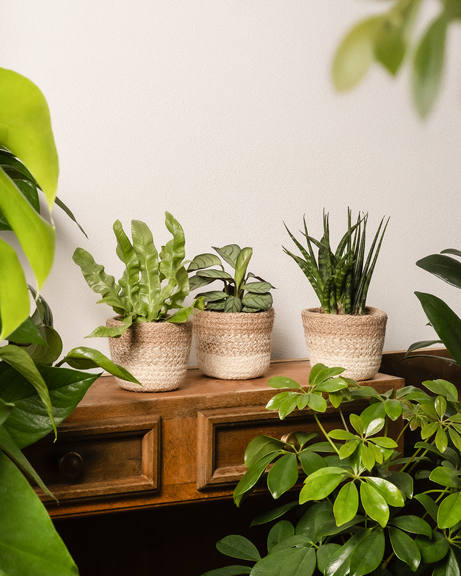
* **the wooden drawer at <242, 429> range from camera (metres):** 1.45
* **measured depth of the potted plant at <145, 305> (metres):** 1.43
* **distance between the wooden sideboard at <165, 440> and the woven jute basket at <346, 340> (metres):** 0.36
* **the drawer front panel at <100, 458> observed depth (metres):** 1.36
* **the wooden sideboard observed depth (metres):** 1.40
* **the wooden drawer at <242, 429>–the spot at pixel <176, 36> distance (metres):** 0.75
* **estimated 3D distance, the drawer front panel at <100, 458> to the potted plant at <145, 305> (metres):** 0.26
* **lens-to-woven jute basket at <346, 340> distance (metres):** 1.51
